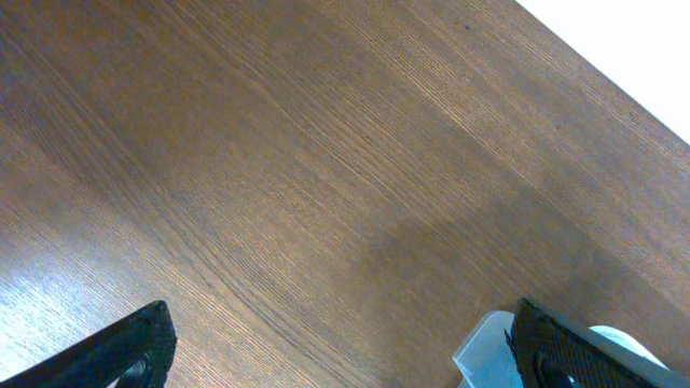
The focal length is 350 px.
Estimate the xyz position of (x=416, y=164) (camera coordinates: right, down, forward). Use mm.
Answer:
(69, -30, 347)

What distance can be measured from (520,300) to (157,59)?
42.5cm

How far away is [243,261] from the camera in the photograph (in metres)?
0.329

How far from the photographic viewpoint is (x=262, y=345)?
32.4 cm

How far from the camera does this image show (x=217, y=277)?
326mm

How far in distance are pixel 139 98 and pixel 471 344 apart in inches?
15.63

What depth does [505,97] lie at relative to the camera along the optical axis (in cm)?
35.8

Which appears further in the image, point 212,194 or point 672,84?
point 672,84

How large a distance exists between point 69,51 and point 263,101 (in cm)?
19.1

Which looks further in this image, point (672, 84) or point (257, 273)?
point (672, 84)

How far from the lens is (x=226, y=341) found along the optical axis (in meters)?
0.322

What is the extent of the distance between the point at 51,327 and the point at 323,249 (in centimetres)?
25.5

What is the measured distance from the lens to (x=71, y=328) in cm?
31.4

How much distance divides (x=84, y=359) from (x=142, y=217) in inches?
11.73

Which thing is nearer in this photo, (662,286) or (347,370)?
(347,370)

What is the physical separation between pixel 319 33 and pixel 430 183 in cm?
18.6

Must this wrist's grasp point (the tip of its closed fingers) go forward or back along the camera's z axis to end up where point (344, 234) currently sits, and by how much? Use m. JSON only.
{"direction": "forward", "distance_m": 0.241}

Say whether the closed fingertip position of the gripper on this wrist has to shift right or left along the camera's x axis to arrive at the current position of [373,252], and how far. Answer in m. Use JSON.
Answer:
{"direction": "right", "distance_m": 0.027}

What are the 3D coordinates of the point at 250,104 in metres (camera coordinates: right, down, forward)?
(-0.093, -0.088, 0.340)

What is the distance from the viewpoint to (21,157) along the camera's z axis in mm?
322

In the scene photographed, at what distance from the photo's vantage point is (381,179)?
343 mm

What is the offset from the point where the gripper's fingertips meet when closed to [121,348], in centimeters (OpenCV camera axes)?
(-4.7, -0.1, -2.2)

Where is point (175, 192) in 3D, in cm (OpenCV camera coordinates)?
(-16.2, -0.2, 32.9)

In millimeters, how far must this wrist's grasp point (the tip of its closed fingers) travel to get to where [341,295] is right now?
245

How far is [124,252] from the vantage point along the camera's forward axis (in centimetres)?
32.2
